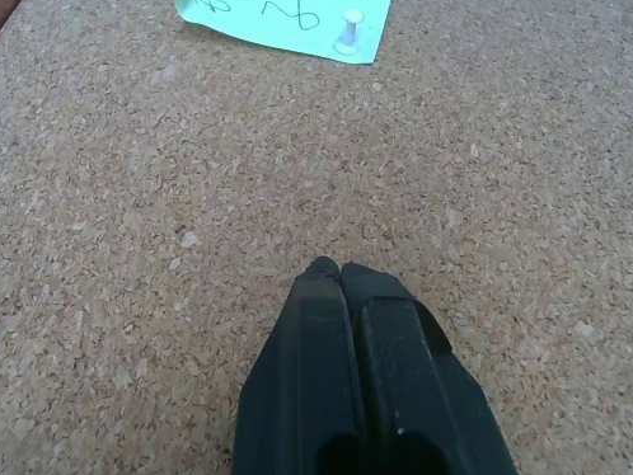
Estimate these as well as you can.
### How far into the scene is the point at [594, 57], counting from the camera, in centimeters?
16.2 cm

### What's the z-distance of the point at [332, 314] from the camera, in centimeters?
7.6 cm

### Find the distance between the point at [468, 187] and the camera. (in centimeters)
12.6 cm

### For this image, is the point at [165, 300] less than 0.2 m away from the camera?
yes

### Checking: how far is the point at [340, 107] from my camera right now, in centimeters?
14.4 cm

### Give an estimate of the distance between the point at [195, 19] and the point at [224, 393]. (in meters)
0.128 m

